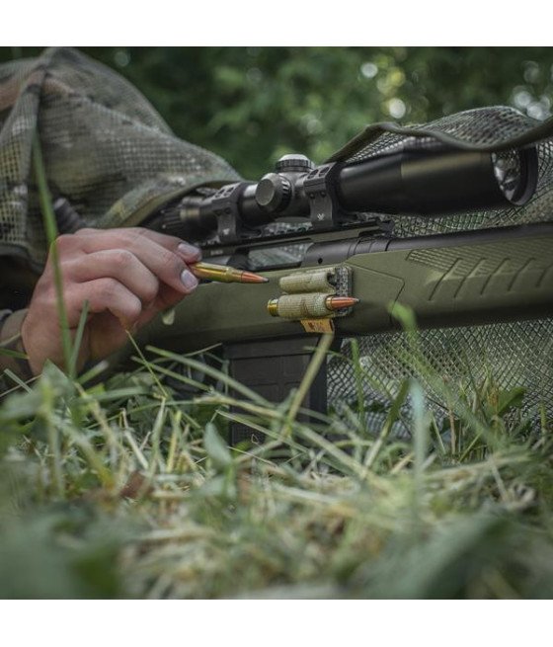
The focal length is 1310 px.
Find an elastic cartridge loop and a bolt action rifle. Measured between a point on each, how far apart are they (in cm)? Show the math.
Elastic cartridge loop: at (314, 296), depth ≈ 104.4 cm
Bolt action rifle: at (355, 256), depth ≈ 103.5 cm
Offset in the image plane ≈ 4.5 cm
Depth offset = 104.4 - 103.5 = 0.9 cm
Total distance = sqrt(offset in the image plane^2 + depth offset^2) = sqrt(4.5^2 + 0.9^2) = 4.6 cm
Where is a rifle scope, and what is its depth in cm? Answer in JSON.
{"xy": [362, 191], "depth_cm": 102.9}
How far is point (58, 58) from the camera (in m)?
1.489
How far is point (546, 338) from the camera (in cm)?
104.3
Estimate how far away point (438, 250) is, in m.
0.983
